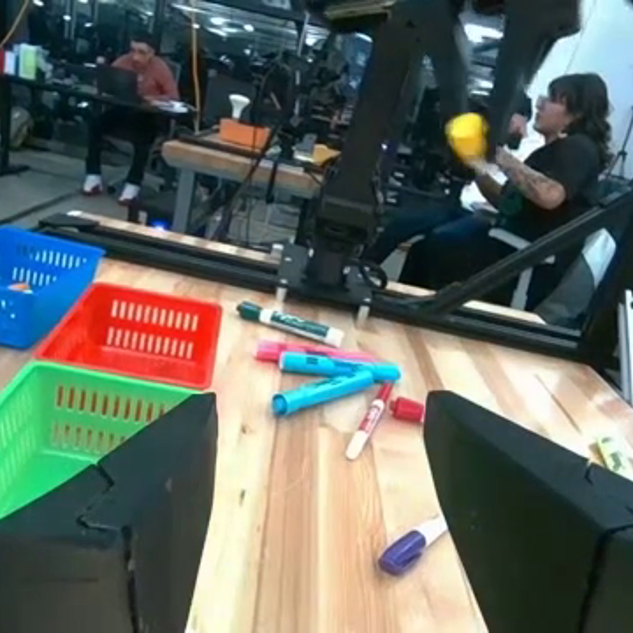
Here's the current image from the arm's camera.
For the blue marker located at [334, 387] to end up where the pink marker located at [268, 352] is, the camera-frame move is 6 centimeters to the left, 3 centimeters up and 6 centimeters forward.
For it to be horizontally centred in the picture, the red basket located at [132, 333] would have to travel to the right.
